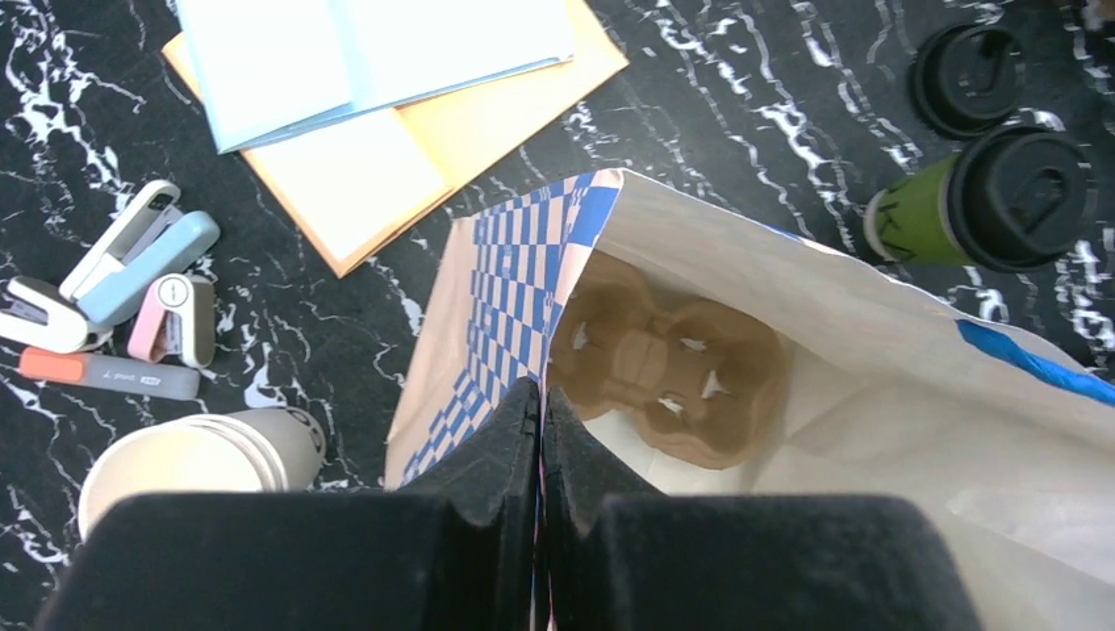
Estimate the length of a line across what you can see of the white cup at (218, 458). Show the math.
Real span ≈ 14.6 cm
Edges: (82, 489), (324, 435)
Span in pixels = √((324 − 82)² + (489 − 435)²) = 248 px
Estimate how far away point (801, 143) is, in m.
0.44
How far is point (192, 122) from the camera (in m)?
0.41
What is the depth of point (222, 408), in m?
0.42
